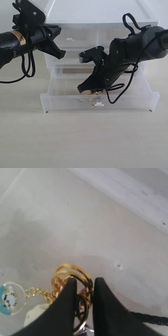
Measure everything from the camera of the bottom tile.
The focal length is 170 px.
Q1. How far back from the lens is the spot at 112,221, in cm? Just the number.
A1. 14.9

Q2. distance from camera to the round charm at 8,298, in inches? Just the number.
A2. 5.8

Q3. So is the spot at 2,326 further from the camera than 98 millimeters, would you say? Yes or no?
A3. Yes.

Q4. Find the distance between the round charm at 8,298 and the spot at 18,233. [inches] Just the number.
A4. 2.2

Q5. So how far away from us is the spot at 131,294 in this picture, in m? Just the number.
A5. 0.145

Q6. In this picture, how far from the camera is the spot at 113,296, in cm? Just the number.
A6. 9.4

